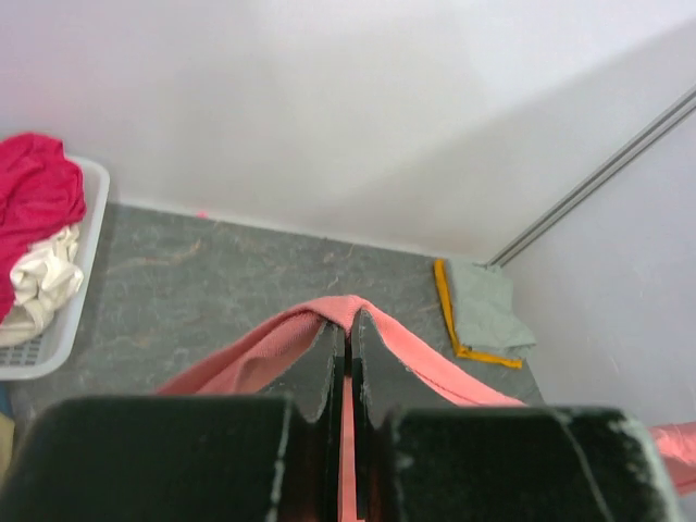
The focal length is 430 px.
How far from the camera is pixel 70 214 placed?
58.4cm

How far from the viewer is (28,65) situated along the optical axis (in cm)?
55.0

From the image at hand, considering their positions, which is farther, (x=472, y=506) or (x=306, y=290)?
(x=306, y=290)

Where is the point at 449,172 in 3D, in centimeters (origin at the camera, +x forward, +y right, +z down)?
(87.4, 19.6, -18.6)

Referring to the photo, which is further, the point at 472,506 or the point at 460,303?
the point at 460,303

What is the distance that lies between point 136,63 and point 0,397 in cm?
45.4

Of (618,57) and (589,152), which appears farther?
(589,152)

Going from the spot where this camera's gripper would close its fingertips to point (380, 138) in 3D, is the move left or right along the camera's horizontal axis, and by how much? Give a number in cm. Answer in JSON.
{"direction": "right", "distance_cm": 4.8}

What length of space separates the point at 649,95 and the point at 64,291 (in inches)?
40.72

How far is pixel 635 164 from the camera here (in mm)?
904

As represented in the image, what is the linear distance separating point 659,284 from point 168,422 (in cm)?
101.4

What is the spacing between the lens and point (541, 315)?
1.057 metres

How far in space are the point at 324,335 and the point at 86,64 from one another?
2.090 feet

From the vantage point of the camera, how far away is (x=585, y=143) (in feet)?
2.885

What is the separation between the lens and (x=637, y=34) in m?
0.690

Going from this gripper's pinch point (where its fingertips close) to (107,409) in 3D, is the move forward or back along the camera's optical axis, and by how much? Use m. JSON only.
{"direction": "back", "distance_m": 0.116}

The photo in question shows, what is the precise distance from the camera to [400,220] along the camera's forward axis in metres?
0.970

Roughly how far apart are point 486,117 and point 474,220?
11.89 inches

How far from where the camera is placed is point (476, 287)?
1.007m

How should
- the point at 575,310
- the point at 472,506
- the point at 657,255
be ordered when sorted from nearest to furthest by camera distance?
the point at 472,506
the point at 657,255
the point at 575,310

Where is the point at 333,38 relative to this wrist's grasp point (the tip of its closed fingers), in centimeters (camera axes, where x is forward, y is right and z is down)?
(45.2, -2.8, -33.7)

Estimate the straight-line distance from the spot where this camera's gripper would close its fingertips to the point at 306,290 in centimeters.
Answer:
69.1

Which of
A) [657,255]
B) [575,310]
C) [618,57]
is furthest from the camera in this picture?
[575,310]

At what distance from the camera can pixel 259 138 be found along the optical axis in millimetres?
715

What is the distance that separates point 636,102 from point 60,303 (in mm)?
1028

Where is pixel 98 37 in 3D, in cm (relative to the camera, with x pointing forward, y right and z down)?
(54.0, -32.8, -28.9)

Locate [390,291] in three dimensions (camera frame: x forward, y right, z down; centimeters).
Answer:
(94.1, 8.1, 6.4)
